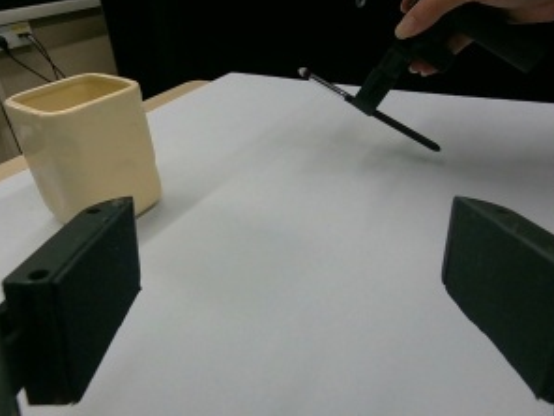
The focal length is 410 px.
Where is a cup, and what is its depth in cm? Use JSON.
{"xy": [77, 117], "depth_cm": 28.0}
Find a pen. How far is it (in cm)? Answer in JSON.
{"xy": [416, 137], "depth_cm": 41.3}
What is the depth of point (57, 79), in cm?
165.2
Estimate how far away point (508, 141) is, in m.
0.435
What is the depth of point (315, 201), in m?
0.362
